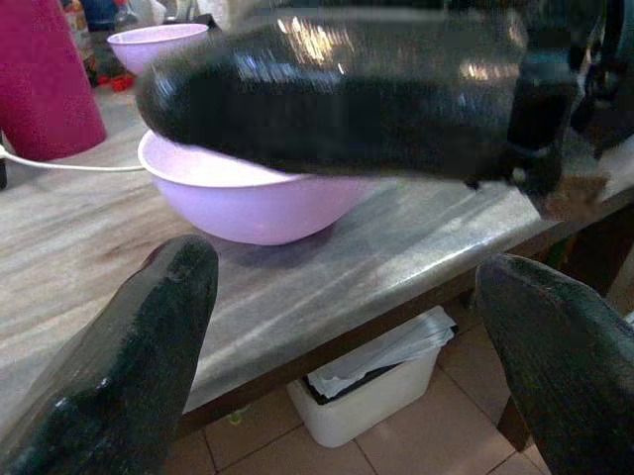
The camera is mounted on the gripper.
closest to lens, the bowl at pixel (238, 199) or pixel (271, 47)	pixel (271, 47)
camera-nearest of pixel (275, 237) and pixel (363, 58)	pixel (363, 58)
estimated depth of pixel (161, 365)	3 inches
